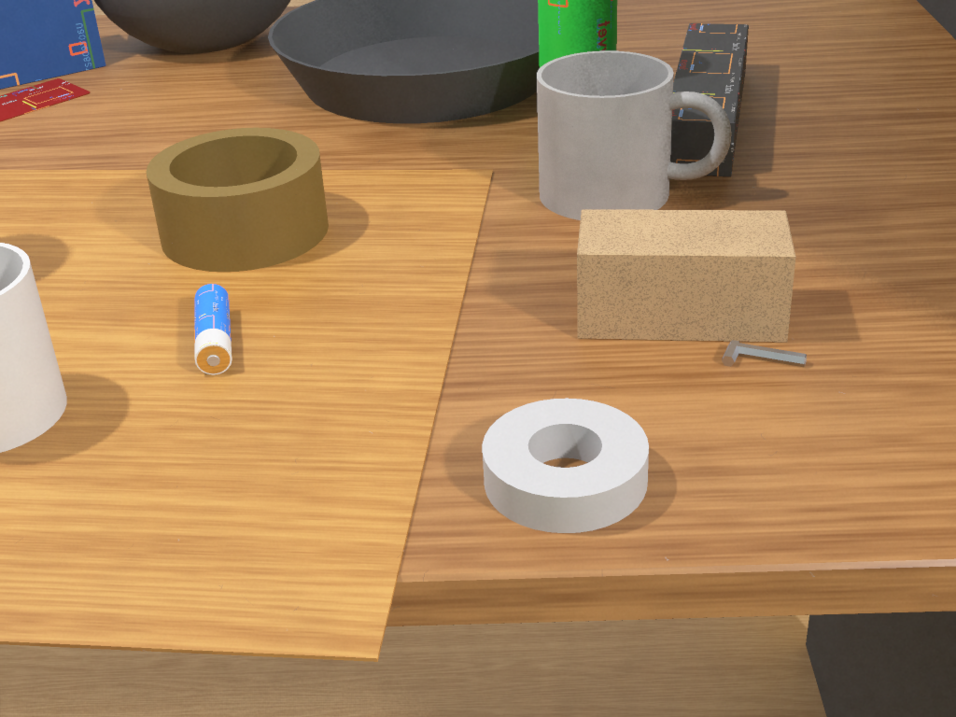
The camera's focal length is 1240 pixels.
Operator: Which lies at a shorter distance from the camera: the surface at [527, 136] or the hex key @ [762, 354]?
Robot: Closer: the hex key @ [762, 354]
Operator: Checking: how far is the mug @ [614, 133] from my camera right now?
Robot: Depth: 72.9 cm.
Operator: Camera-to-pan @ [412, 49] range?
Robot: Estimated at 104.1 cm.
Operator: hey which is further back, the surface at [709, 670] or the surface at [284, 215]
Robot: Probably the surface at [709, 670].
